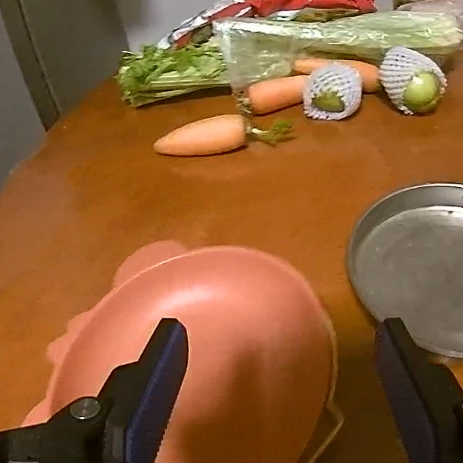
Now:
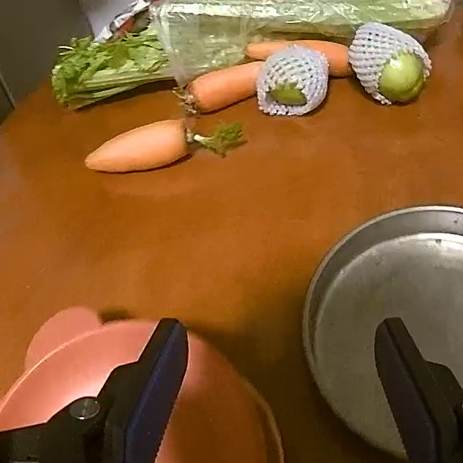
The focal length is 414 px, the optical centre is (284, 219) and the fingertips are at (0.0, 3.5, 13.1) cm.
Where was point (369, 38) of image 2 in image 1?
[396, 59]
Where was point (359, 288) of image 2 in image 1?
[386, 244]
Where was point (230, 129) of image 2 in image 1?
[284, 124]
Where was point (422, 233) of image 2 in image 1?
[437, 206]
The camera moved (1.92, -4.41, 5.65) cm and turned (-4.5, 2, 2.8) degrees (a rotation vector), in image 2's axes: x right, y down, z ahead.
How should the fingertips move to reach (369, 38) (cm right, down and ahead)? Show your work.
Same point in image 1: (396, 59)
Lens distortion: too large to triangulate
Depth by eye: about 29.8 cm
Right of the camera: about 6.6 cm
Down from the camera: about -14.2 cm
Offset = (right, down, depth) - fingertips = (6.6, -14.2, 29.8) - (0.0, 3.5, 13.1) = (6.6, -17.7, 16.7) cm
Is that point where the fingertips would close? no
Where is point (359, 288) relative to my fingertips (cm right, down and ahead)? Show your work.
Same point in image 1: (386, 244)
Lens distortion: small
Corrected for the turn = (386, 244) rotated by (4.5, -2, -2.8) degrees = (371, 207)
Parallax in y = 207 - 288 = -81 px
Pixels from centre = 207 - 219 = -12 px
Depth = (focal length * move down - pixels from centre * move ahead) / parallax = (414 * (-4.41) - (-12) * 5.65) / (-81) = (-1825.74 - (-67.8)) / (-81) = -1757.94 / (-81) = 21.7 cm
Right of the camera = (x - centre x) * depth / focal length = (359 - 284) * 21.7 / 414 = 3.9 cm
Down from the camera = (y - centre y) * depth / focal length = (288 - 219) * 21.7 / 414 = 3.6 cm
Offset = (right, down, depth) - fingertips = (3.9, 3.6, 21.7) - (0.0, 3.5, 13.1) = (3.9, 0.1, 8.6) cm
Is that point where the fingertips would close? no
